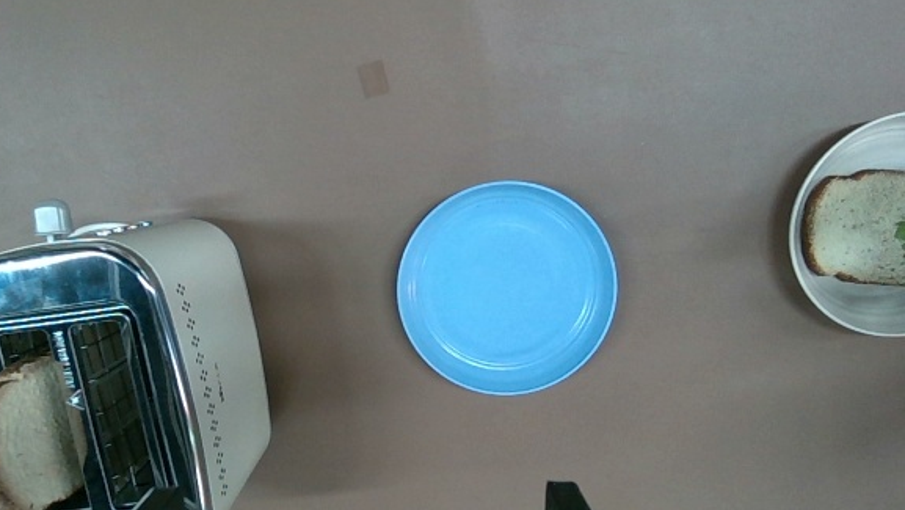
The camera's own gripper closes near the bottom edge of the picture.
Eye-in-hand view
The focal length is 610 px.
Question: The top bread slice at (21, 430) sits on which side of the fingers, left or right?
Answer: Hmm, left.

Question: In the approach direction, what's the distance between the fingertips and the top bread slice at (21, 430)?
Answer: Roughly 0.229 m ahead of the tips.

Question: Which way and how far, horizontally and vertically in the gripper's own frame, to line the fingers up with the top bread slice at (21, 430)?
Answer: Shift 0.246 m left and 0.067 m down.

